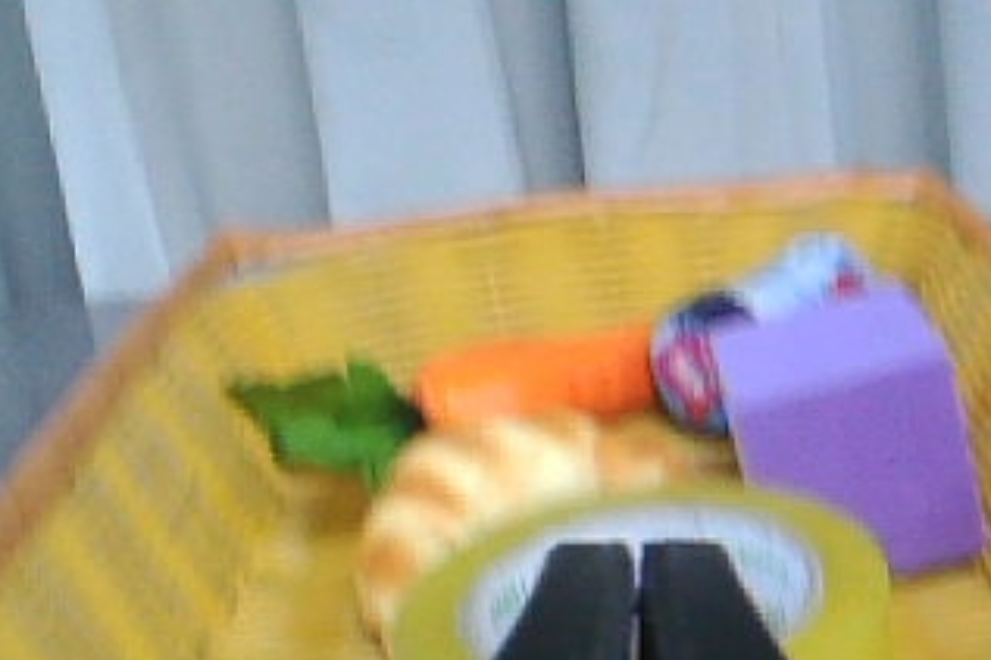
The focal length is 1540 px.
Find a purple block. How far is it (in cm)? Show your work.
Location: (842, 389)
Edges: (741, 463), (964, 413)
Size in the image = sqrt((964 - 741)**2 + (463 - 413)**2) = 229 px
Physical size ~ 6.1 cm
Depth = focal length * physical size / size in the image = 1540 * 6.1 / 229 = 41.0 cm
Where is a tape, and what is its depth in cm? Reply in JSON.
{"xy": [808, 561], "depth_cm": 34.4}
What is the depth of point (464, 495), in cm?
43.2
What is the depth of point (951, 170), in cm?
75.4
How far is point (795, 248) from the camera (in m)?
0.560
